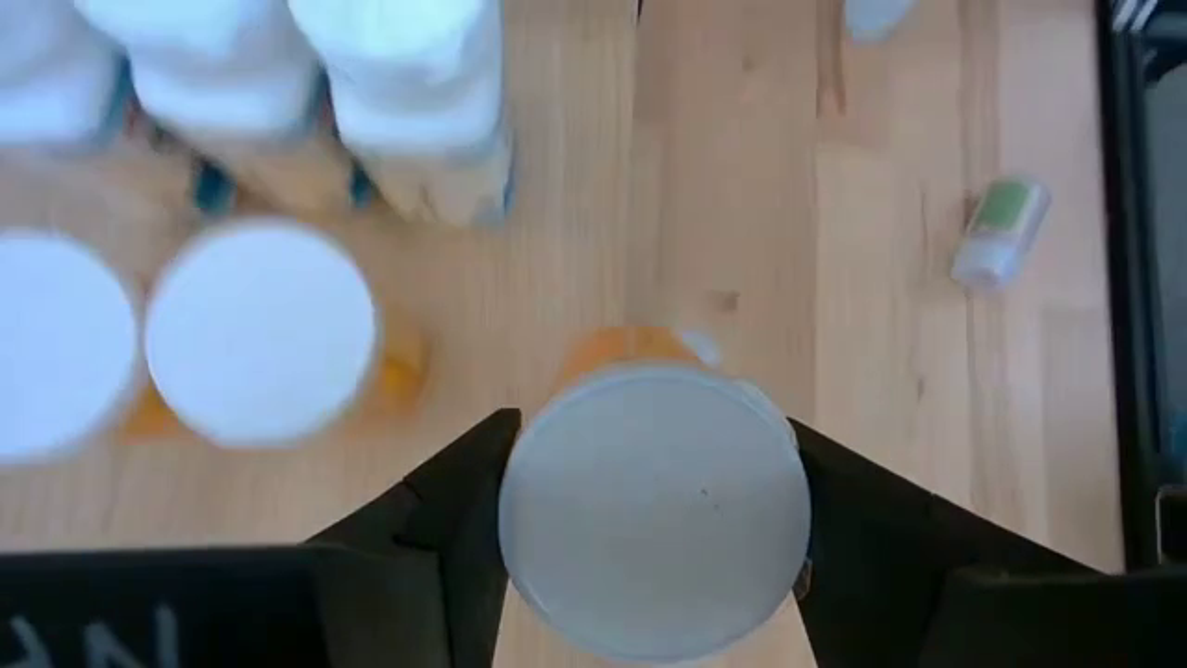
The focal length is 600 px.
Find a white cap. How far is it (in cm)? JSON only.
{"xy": [71, 377], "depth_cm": 11.5}
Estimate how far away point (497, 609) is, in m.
0.069
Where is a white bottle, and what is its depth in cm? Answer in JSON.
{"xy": [410, 52], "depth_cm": 12.8}
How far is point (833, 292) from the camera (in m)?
0.352
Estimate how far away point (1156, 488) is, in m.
0.341
